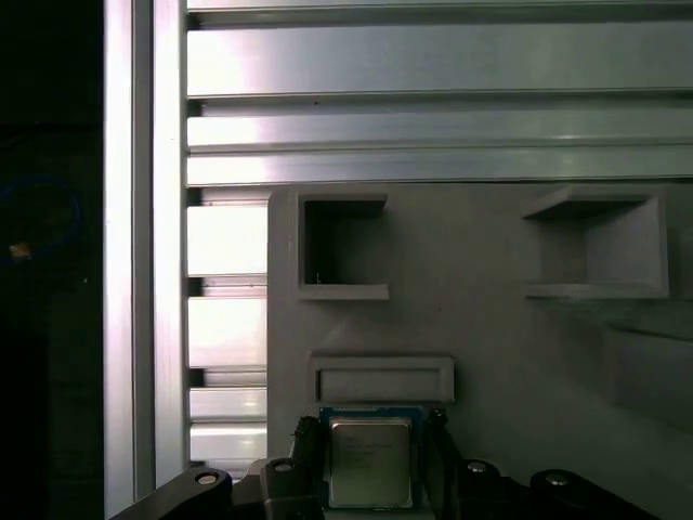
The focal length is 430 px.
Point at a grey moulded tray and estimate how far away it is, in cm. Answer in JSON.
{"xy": [600, 233], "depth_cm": 16.8}
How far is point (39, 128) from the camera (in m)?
1.05
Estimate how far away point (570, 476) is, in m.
0.11
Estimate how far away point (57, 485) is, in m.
1.02
